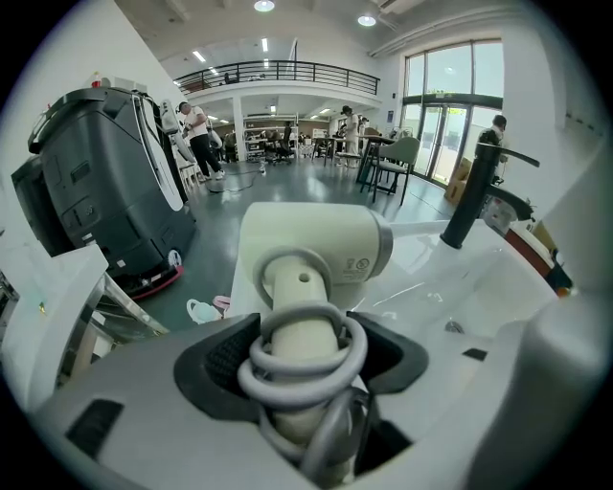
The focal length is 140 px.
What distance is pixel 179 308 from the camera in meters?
0.50

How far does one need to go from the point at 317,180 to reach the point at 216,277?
2112 millimetres

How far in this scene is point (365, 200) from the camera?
1652 millimetres

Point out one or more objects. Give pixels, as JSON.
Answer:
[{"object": "grey cord", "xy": [256, 374]}, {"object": "hair dryer", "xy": [307, 257]}]

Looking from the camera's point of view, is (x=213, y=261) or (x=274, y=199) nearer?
(x=213, y=261)

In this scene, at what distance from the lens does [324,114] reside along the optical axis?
472.8 cm

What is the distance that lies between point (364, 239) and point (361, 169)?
247.5 cm

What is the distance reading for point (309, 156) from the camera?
5.21m

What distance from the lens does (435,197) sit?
7.021ft

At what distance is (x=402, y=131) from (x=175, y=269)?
232.68 inches

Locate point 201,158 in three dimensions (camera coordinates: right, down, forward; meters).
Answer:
(-1.829, -1.508, 2.026)

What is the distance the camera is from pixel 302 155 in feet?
17.00

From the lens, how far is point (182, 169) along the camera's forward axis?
1.67 m

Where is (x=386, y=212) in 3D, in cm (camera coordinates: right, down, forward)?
(86.9, -32.1, 140.2)

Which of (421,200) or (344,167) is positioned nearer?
(421,200)

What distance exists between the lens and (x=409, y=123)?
3.29 meters

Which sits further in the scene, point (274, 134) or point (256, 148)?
point (256, 148)

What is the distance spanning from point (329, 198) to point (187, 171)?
243.4 cm
